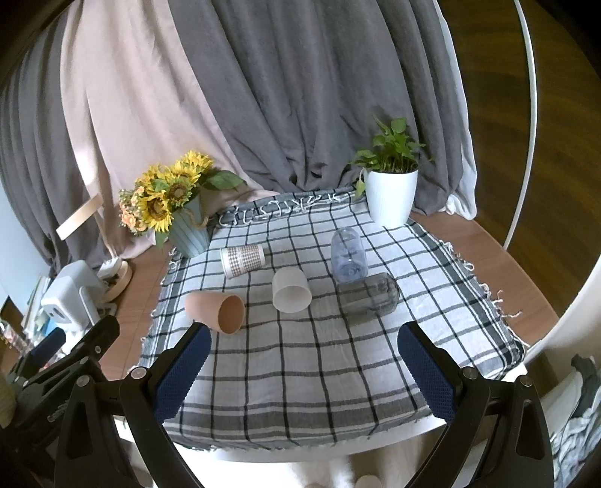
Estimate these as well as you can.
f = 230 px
From the camera, how far is the spot at pixel <458, 218>? -> 22.1 inches.
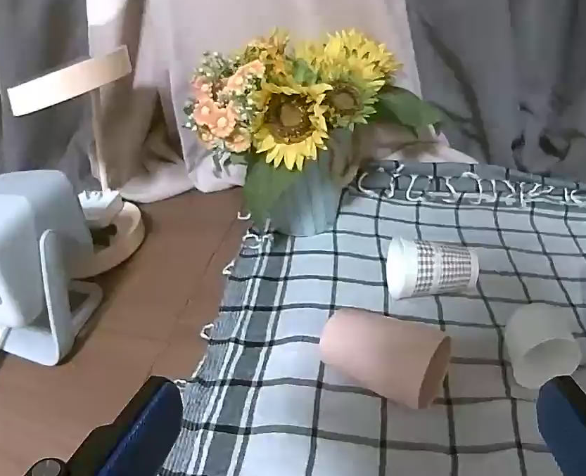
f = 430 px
From the camera, how far is the spot at pixel <136, 300>? -> 20.7 inches.
